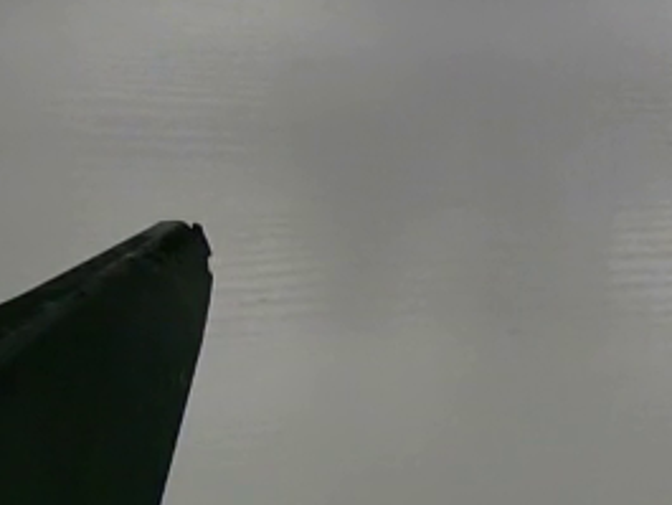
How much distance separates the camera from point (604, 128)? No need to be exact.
Around 295 millimeters

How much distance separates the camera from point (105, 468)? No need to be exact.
Around 124 millimeters

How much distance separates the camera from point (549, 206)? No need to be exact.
Around 303 millimeters

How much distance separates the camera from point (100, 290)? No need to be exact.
Around 122 millimeters

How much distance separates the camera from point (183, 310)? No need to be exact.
Around 147 millimeters

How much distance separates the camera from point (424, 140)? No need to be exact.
Around 300 millimeters

